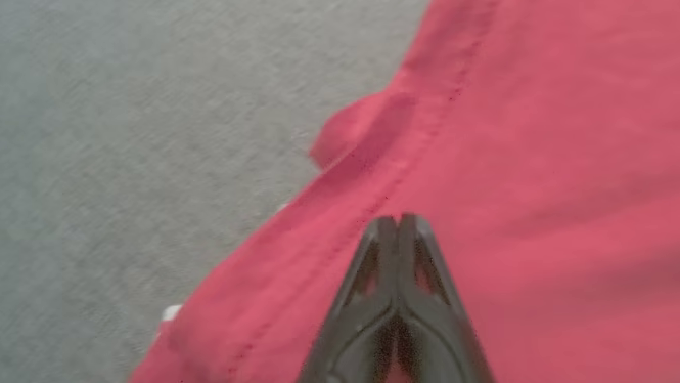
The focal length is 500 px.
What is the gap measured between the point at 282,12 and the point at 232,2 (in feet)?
0.076

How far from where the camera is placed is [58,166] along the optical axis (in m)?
0.170

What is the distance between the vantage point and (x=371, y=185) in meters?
0.114

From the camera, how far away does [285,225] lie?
4.51 inches

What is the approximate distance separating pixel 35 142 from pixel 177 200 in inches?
2.53

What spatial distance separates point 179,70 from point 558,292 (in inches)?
5.75

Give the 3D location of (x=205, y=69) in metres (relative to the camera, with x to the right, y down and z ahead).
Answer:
(-0.046, -0.042, 0.179)

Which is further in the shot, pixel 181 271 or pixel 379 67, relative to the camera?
pixel 379 67

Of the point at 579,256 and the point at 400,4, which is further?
the point at 400,4

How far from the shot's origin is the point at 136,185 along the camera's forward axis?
158 millimetres

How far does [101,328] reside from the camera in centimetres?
13.7

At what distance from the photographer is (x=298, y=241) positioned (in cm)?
11.2

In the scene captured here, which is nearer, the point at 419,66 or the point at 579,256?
the point at 579,256

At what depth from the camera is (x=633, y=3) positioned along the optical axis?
0.103 metres

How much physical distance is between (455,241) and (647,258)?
0.037 metres

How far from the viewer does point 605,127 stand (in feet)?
0.323

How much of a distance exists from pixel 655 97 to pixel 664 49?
0.037 ft

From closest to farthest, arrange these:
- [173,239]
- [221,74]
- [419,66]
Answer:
[419,66] < [173,239] < [221,74]

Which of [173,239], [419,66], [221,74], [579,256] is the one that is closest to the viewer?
[579,256]

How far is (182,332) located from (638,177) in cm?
9.6

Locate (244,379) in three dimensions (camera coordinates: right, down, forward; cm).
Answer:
(-1.8, 3.5, 9.7)

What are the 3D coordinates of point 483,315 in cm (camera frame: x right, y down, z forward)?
(2.7, 2.4, 9.4)

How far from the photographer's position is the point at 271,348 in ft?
0.324
